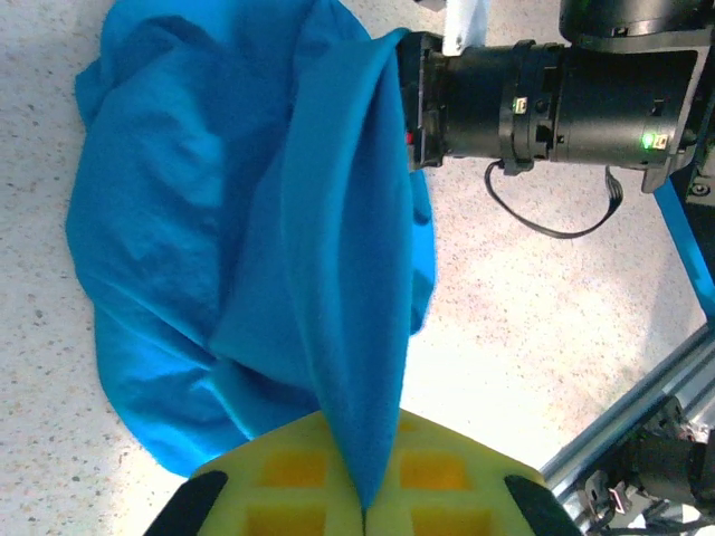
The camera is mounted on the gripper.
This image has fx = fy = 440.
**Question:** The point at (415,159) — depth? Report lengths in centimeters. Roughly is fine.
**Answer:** Its depth is about 22 cm.

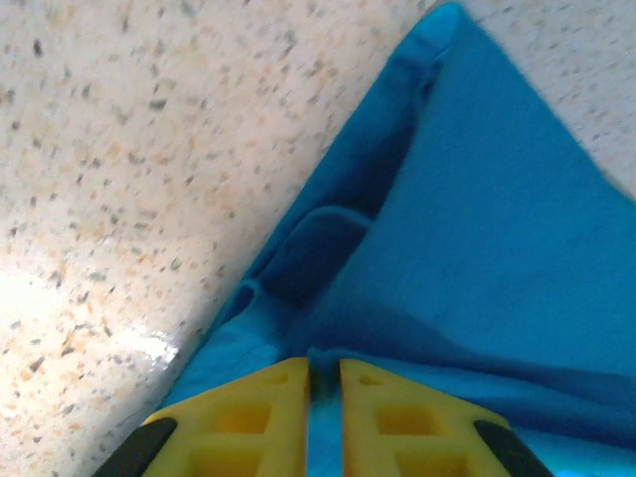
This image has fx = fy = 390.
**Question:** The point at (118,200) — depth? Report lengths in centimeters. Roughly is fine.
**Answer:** Its depth is about 11 cm.

